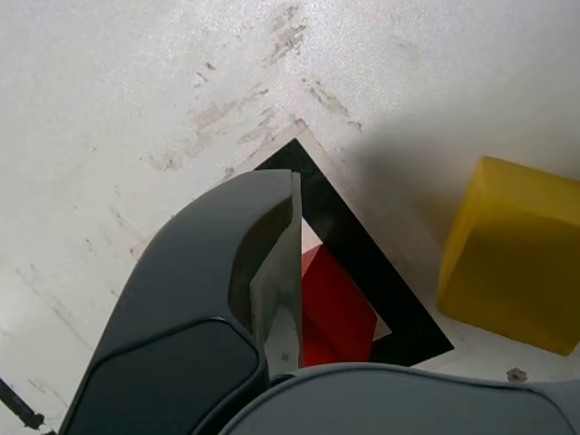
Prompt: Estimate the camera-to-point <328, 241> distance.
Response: It's roughly 186 millimetres from the lens.

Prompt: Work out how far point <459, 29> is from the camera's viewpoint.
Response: 143 millimetres or so.

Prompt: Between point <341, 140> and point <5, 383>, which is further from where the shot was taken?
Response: Probably point <5, 383>.

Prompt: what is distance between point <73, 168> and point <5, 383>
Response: Straight line: 176 millimetres.

